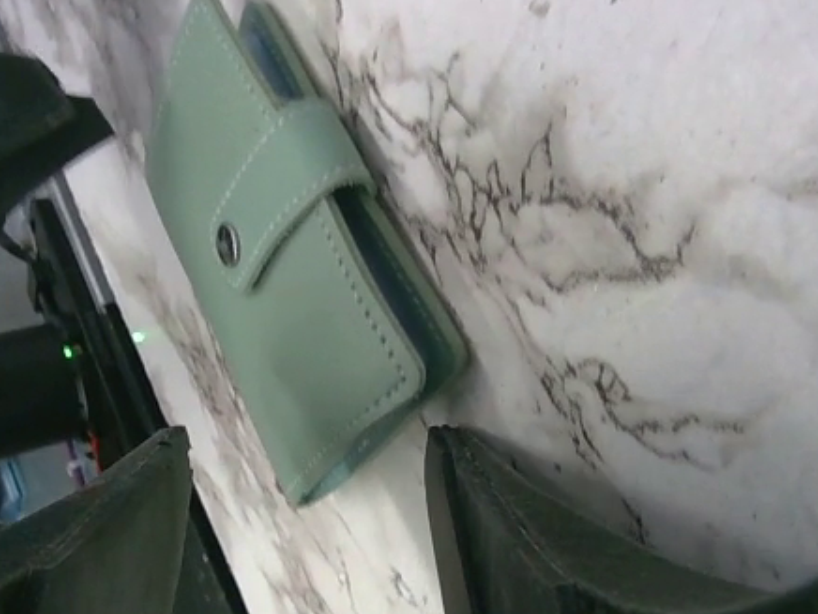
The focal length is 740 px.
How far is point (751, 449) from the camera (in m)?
0.099
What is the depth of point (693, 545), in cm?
10.9
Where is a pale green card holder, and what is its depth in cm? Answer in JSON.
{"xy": [338, 337], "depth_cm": 14.5}
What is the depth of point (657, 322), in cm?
10.6
